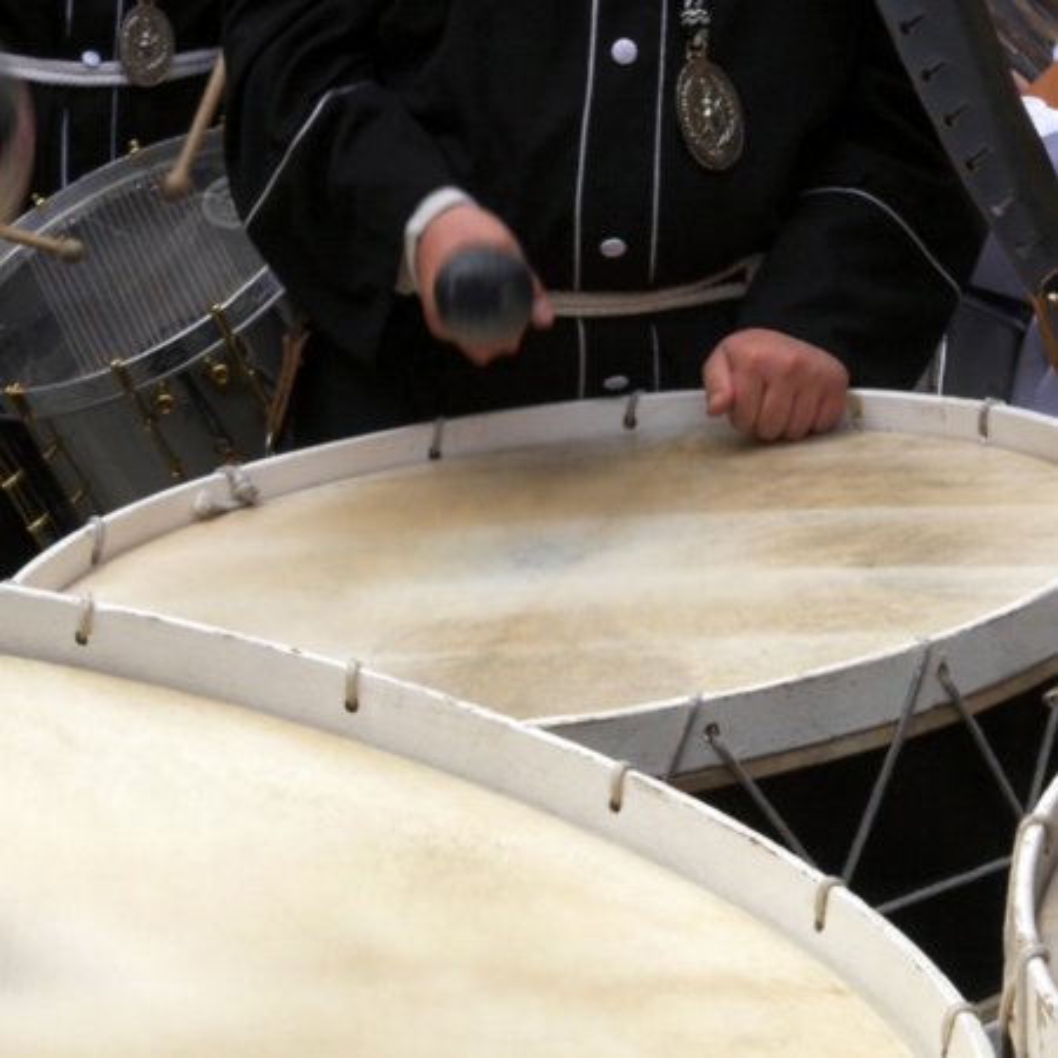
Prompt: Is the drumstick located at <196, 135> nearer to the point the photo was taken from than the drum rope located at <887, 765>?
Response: No.

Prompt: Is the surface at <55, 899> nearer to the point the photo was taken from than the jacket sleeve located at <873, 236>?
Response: Yes.

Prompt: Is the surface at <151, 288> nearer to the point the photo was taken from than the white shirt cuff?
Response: No.

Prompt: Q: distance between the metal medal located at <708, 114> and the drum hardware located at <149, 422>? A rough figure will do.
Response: Around 52 cm.

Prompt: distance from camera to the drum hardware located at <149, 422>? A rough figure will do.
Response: The camera is 295 cm from the drum hardware located at <149, 422>.

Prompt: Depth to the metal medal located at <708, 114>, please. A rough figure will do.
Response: Around 267 cm.

